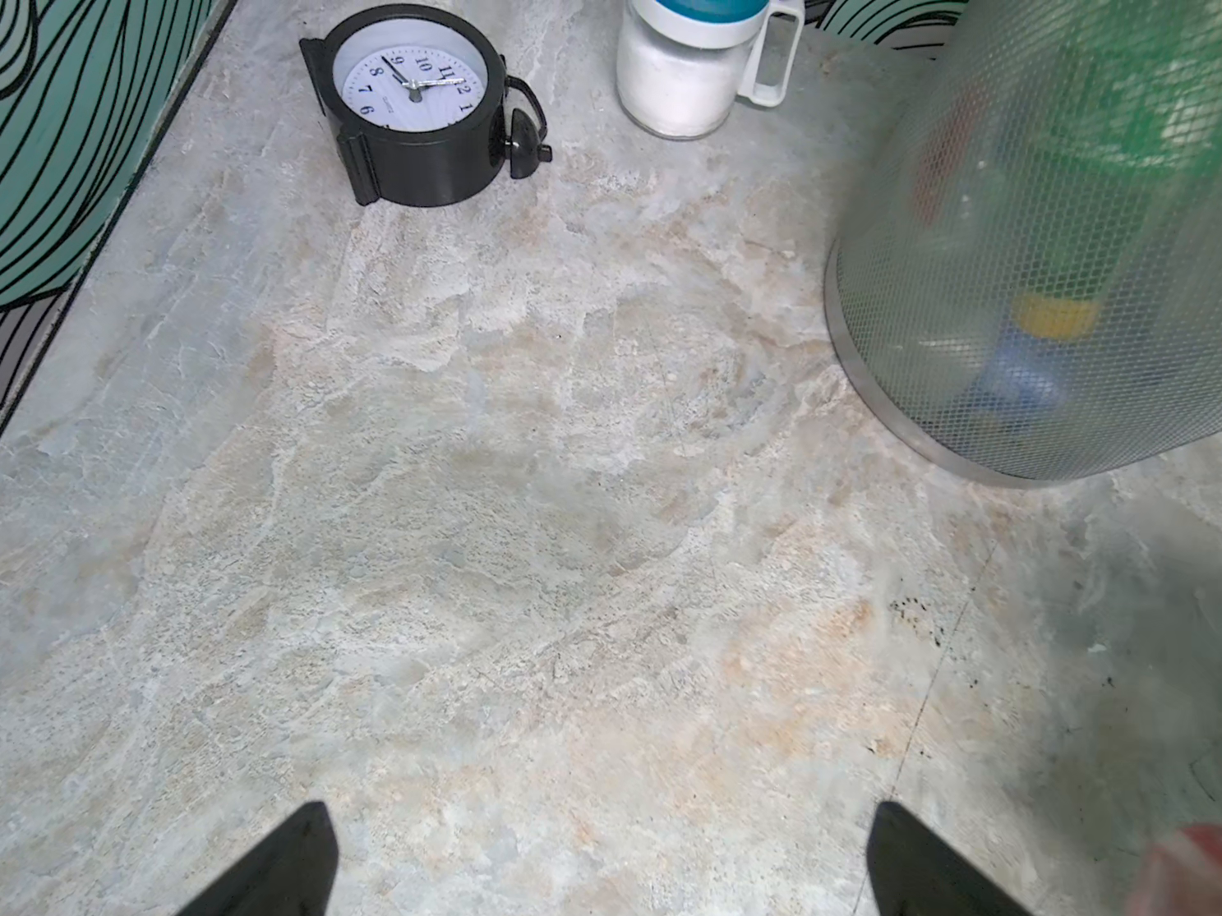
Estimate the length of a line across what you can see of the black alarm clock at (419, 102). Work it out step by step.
Physical size ≈ 10.6 cm
Edge pixels: (332, 134), (506, 71)
Size in pixels = √((506 - 332)² + (134 - 71)²) = 185 px
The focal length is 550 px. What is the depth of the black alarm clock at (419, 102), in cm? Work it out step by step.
Depth = focal length · physical size / size in pixels = 550 · 10.6 / 185 = 31.5 cm
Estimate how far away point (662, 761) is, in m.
0.261
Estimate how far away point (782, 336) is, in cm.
34.1
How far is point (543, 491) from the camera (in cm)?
29.3
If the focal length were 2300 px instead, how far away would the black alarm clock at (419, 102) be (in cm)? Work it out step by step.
Depth = focal length · physical size / size in pixels = 2300 · 10.6 / 185 = 131.8 cm
